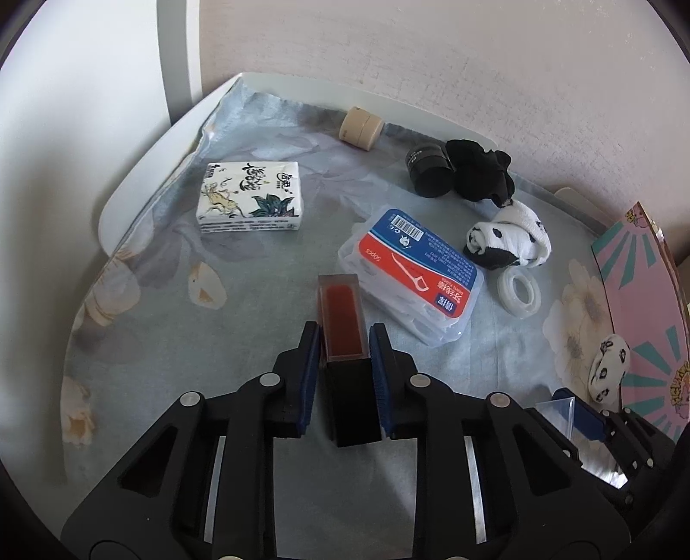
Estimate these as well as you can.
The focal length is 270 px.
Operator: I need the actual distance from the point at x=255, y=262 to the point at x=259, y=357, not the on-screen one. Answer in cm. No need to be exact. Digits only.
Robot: 6
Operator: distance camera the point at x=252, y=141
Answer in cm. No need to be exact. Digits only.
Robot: 20
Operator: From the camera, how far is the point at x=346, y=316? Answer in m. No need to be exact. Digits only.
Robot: 0.12
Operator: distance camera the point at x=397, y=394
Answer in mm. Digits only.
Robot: 78
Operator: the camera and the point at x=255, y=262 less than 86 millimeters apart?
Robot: nope
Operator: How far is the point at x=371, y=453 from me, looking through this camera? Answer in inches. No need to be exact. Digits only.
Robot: 4
